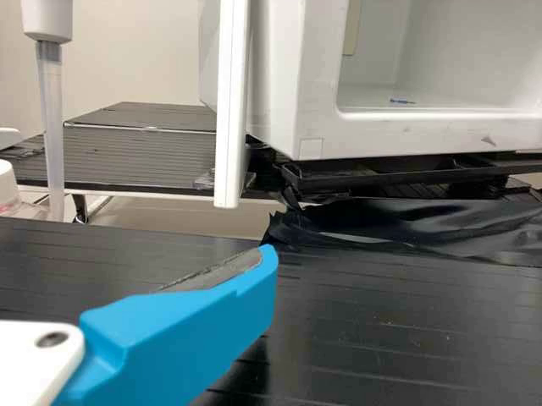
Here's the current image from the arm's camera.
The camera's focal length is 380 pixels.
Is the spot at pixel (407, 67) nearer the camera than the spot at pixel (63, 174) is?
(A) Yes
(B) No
B
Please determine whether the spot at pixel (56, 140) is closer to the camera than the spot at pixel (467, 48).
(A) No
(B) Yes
B
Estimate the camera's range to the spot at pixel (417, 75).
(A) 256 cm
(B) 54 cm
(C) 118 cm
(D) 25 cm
B
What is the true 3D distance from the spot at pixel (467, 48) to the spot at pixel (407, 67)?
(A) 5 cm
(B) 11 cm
B
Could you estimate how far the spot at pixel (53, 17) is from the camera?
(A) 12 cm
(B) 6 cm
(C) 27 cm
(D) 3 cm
C
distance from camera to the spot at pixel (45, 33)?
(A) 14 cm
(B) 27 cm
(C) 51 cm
B
